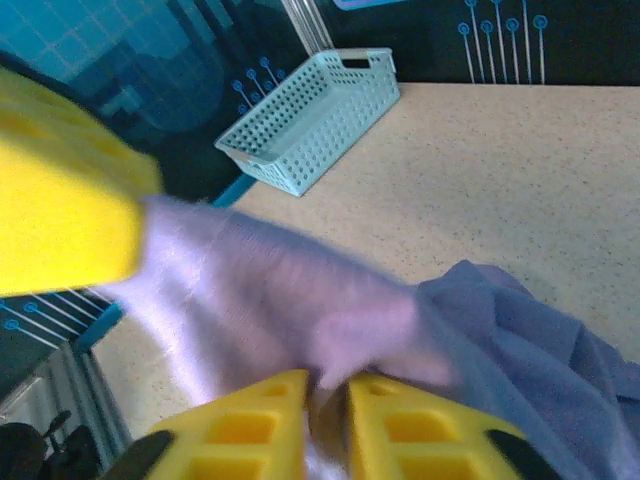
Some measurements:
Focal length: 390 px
**how far away is the surface at (555, 132) from the camera in this shot
A) 123 mm
B) 62 mm
C) 243 mm
D) 481 mm**
D)

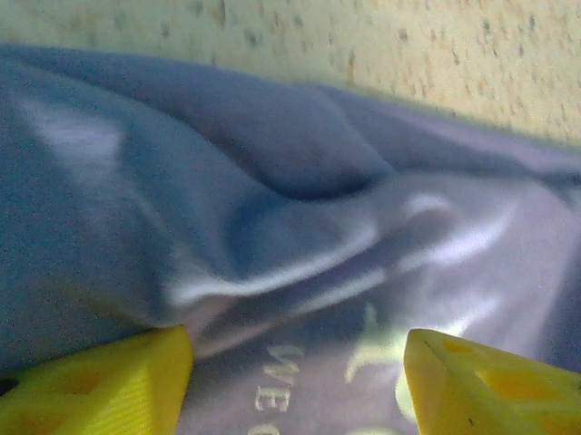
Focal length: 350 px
**how far away is the surface at (498, 212) from the camera in this shot
A) 136 mm
B) 72 mm**
A)

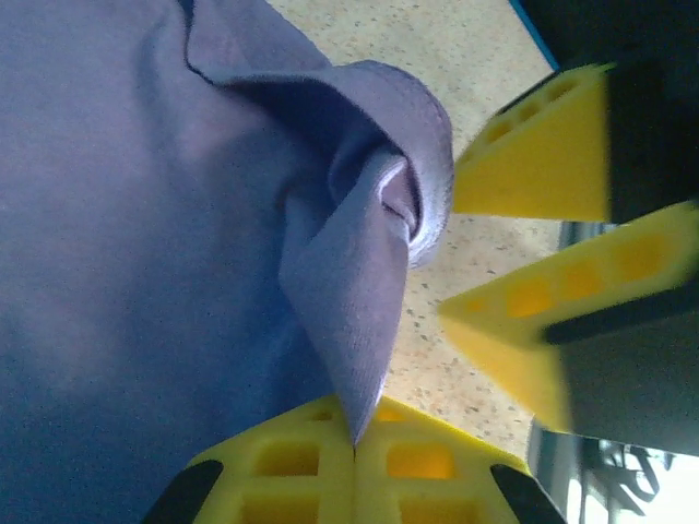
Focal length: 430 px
**how far away is the surface at (64, 431) from the camera in this shot
A) 161 mm
B) 97 mm**
B)

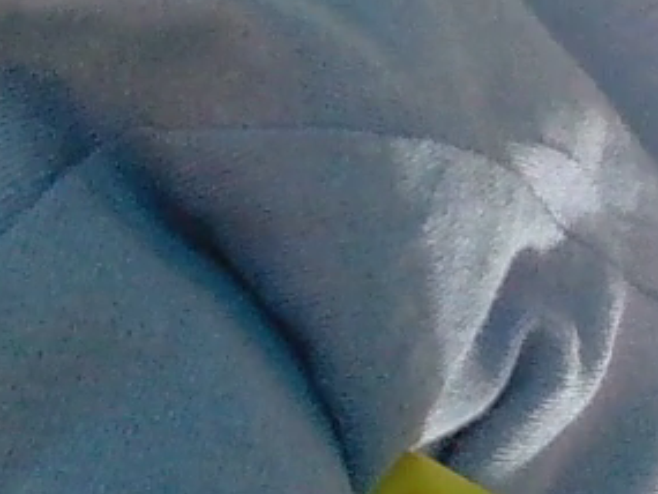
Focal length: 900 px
**how far away is the surface at (442, 481) from the camera in this shot
A) 19 mm
B) 41 mm
C) 86 mm**
C)

